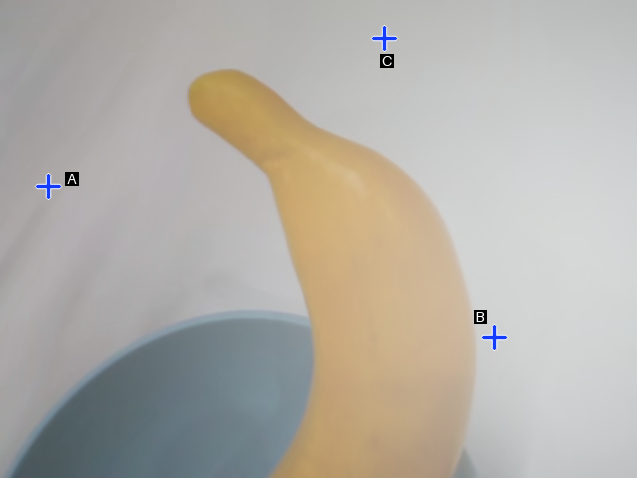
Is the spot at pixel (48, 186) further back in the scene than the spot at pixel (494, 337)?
Yes.
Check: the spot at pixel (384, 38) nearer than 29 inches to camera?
Yes.
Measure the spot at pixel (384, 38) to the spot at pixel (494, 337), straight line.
7.9 inches.
